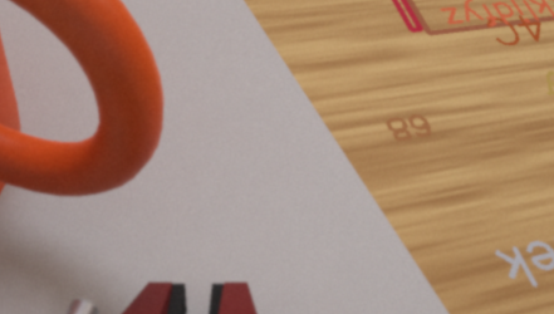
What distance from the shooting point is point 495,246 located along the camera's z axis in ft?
0.515

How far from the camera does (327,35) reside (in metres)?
0.191

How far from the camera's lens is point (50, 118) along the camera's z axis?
15.9 centimetres

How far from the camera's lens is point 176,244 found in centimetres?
14.4

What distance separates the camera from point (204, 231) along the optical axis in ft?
0.482

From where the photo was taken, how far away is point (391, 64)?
18.8 cm

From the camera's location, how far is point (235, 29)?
186 millimetres

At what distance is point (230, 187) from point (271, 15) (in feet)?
0.196

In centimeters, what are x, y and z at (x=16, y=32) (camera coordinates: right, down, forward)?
(-6.5, -3.1, 17.3)

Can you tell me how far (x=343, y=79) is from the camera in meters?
0.181

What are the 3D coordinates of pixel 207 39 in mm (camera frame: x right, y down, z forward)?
(-18, -31, 182)

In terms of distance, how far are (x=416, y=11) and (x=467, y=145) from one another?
0.049 metres

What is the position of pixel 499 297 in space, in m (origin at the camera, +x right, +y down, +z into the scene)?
(0.049, 0.031, 0.149)

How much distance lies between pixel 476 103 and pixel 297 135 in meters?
0.052

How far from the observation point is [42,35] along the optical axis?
0.174 meters
